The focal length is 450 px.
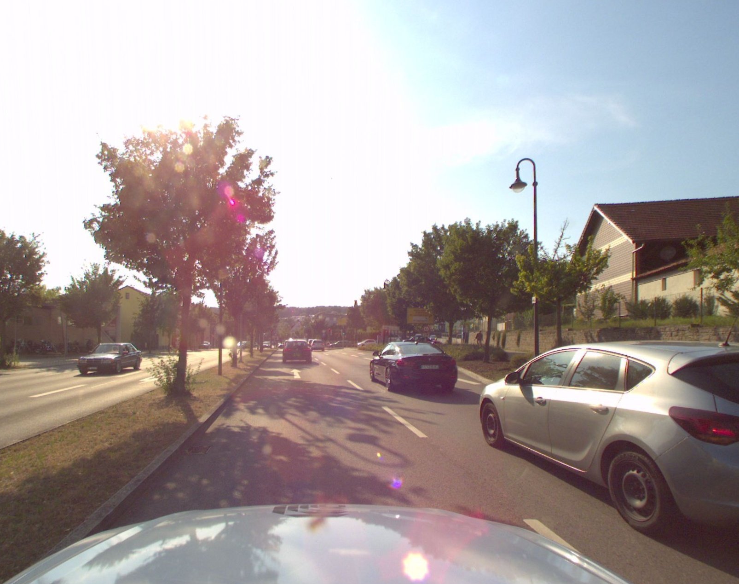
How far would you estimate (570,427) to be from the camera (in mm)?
4444

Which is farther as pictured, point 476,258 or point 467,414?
point 476,258

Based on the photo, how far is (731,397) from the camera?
3247 mm

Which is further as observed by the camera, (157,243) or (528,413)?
(157,243)

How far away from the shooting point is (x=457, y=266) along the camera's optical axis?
21.1 meters

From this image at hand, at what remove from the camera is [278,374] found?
18.3 m

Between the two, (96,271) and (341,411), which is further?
(96,271)

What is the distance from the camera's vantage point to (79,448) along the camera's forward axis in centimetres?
506

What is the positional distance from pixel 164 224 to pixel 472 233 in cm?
1649

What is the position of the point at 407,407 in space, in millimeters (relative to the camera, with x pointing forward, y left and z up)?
(9591, -763, -2458)

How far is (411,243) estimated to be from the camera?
107 ft

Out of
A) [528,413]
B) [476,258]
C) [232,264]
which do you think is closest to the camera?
[528,413]

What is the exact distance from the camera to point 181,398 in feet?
30.4

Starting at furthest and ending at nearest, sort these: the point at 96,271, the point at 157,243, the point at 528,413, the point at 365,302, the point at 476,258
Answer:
the point at 365,302
the point at 96,271
the point at 476,258
the point at 157,243
the point at 528,413

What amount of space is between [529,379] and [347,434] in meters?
2.91

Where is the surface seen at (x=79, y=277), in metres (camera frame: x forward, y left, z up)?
(32.50, 22.93, 1.24)

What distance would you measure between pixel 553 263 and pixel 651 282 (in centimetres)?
1947

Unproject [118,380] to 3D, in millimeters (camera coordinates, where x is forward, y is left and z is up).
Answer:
(15141, 9330, -3218)

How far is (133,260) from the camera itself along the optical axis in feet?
25.8

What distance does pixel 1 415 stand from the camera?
25.8ft

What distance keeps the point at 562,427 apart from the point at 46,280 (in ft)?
91.3

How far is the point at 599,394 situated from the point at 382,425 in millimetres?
3996

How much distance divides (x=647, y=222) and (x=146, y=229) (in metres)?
32.5
